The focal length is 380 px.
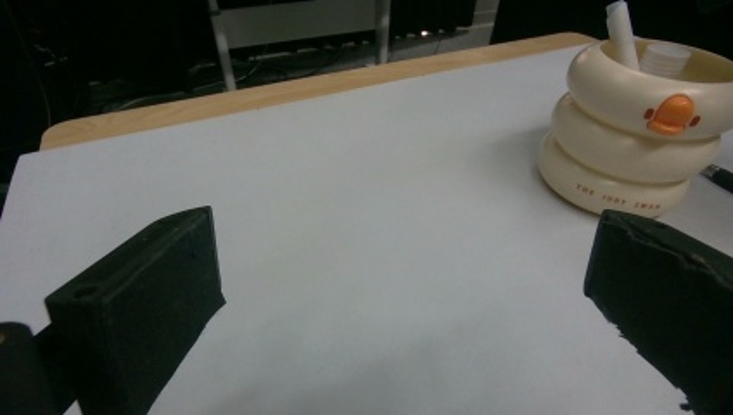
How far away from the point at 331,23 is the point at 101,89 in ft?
3.628

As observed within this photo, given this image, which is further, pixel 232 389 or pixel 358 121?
pixel 358 121

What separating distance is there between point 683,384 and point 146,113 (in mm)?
471

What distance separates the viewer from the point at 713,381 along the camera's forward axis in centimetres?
6.2

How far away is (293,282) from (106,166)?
19.9 centimetres

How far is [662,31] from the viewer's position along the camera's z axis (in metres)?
0.838

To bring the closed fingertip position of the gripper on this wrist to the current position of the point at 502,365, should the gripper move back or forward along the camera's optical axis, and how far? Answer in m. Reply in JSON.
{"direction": "forward", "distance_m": 0.071}

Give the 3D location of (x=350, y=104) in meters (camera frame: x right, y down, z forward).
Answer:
(-0.017, -0.107, 0.389)

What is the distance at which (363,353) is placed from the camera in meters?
0.188

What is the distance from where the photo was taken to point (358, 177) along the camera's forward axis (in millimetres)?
297

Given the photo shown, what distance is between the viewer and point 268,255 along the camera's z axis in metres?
0.235

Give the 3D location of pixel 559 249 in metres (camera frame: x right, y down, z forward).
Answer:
(0.125, 0.027, 0.244)

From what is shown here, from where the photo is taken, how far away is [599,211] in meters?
0.260

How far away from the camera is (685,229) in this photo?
26.0 centimetres

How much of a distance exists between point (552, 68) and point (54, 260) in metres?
0.545

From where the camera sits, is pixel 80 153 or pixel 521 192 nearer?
pixel 521 192

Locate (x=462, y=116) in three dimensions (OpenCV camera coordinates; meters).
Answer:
(0.096, -0.092, 0.376)

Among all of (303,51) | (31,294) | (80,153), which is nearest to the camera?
(31,294)

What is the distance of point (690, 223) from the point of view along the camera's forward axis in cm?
26.5

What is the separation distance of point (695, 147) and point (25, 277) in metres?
0.401

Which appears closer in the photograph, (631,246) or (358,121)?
(631,246)

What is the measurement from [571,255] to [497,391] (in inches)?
4.39

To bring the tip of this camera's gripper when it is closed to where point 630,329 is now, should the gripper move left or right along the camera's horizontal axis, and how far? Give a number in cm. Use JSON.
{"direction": "right", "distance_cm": 4.5}

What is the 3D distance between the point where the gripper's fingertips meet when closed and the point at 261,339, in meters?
0.117

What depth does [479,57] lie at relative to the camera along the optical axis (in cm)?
55.4

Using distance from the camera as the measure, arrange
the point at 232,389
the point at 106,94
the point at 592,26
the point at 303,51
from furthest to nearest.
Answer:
the point at 303,51, the point at 106,94, the point at 592,26, the point at 232,389

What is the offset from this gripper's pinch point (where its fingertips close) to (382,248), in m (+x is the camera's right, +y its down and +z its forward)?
(0.001, 0.018, 0.127)
